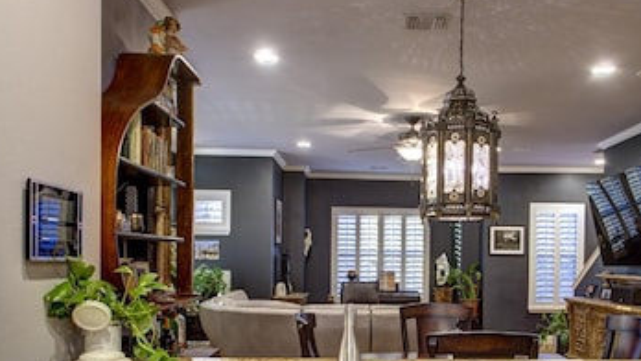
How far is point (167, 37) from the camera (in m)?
2.615
